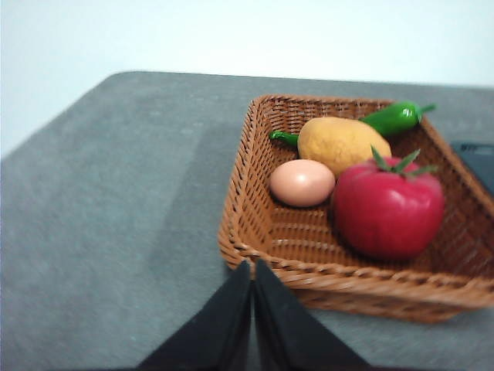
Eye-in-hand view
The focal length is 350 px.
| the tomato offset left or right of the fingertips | Right by 9 centimeters |
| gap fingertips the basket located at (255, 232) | 14 centimeters |
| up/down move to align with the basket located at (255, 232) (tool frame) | Down by 5 centimeters |
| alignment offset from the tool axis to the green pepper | Right by 15 centimeters, up by 1 centimeter |
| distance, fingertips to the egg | 19 centimeters |
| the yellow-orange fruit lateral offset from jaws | Right by 8 centimeters |
